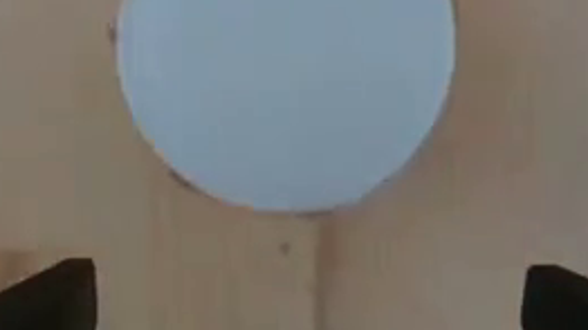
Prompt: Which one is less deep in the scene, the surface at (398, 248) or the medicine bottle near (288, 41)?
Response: medicine bottle near (288, 41)

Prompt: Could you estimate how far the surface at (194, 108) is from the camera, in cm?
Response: 10.1

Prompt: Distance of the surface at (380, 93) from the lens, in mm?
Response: 99

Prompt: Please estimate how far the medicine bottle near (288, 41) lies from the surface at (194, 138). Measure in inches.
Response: 0.7

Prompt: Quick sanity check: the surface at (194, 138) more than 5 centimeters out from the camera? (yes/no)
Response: Yes.

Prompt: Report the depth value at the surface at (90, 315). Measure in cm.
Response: 10.5

